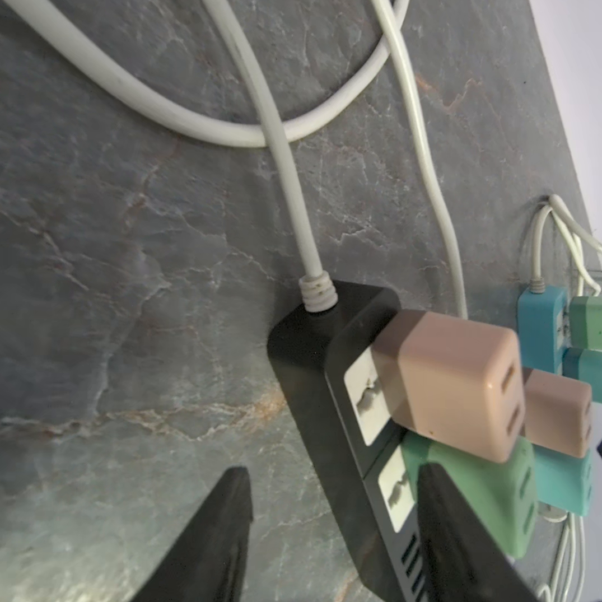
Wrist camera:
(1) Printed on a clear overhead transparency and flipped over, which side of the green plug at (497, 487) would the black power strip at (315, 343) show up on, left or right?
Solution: Right.
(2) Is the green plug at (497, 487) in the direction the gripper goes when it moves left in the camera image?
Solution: No.
